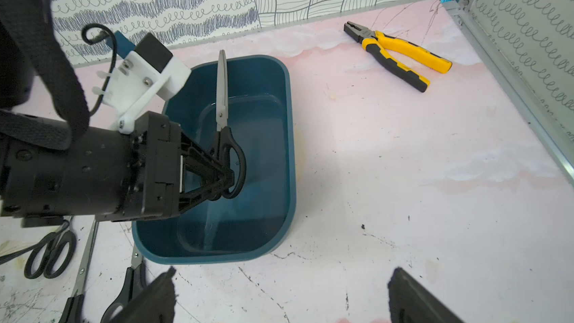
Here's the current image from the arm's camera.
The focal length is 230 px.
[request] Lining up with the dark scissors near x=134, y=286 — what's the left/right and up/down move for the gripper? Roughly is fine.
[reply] 162 mm to the left and 148 mm down
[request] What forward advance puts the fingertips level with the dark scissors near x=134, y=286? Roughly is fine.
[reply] 100 mm
